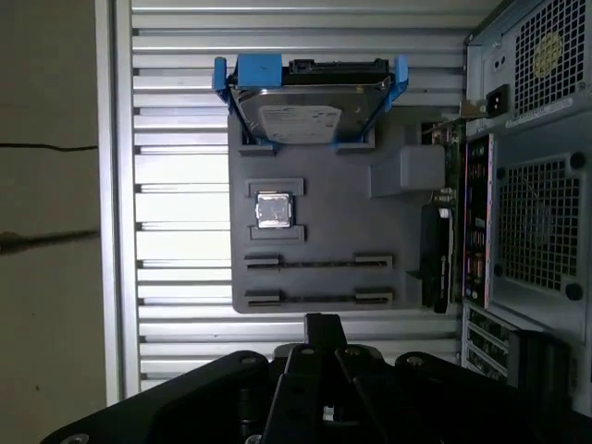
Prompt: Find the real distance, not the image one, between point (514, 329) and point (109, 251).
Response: 377 mm

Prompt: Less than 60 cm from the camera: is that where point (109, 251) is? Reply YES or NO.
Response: YES

